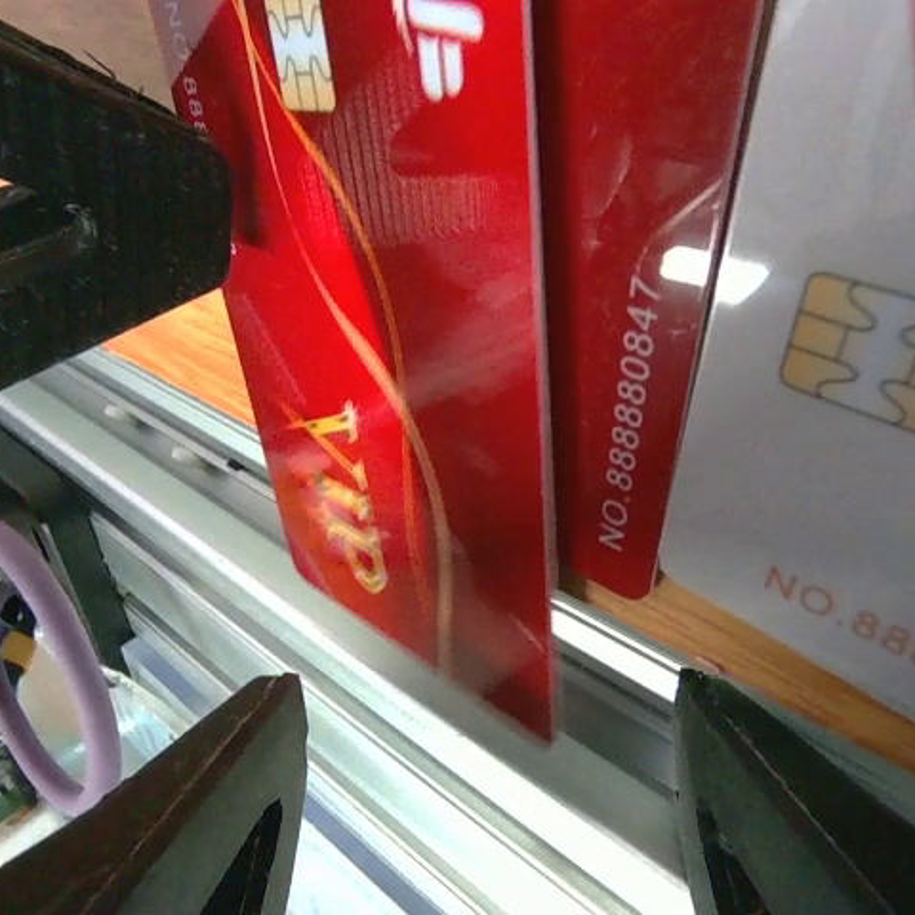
Lining up the fingers on the white credit card located at (x=885, y=496) means moving them 2.8 cm to the right and 4.6 cm up.
In end-effector coordinates, the vertical delta from the gripper's pointing axis to the red VIP card located at (x=368, y=122) is 6.9 cm up.
The arm's lateral step to align the jaws with the red VIP card located at (x=368, y=122) is 1.1 cm to the left.
The red credit card located at (x=639, y=81) is located 7.5 cm from the end effector's fingertips.
